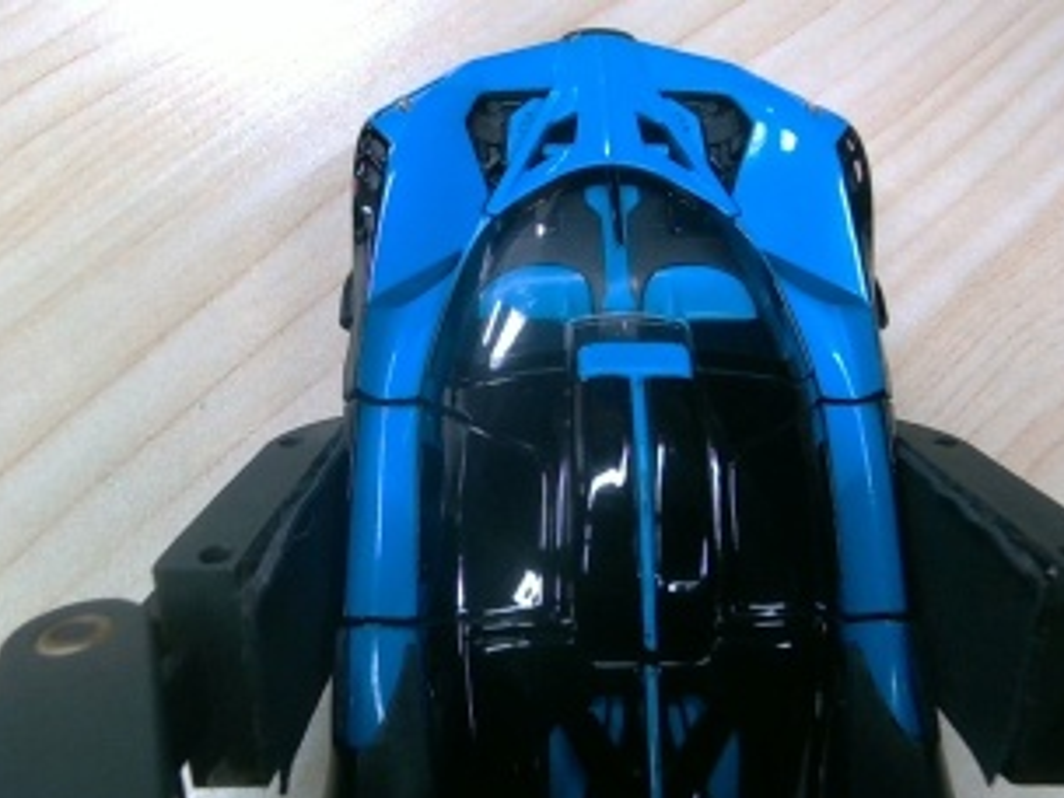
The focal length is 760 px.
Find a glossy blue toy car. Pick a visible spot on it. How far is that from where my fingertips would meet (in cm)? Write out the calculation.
Where the fingertips would meet: pixel (600, 470), depth ~ 11.4 cm
Glossy blue toy car: pixel (624, 624), depth ~ 7.1 cm
Forward = object depth - fingertip depth = 7.1 - 11.4 = -4.3 cm
Right of the fingertips ~ -0.1 cm
Down from the fingertips ~ 1.2 cm
Straight-line distance = sqrt(forward**2 + right**2 + down**2) = sqrt((-4.3)**2 + (-0.1)**2 + 1.2**2) = 4.5 cm
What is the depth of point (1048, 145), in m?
0.128
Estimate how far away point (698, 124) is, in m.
0.092
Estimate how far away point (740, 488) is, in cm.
7.6
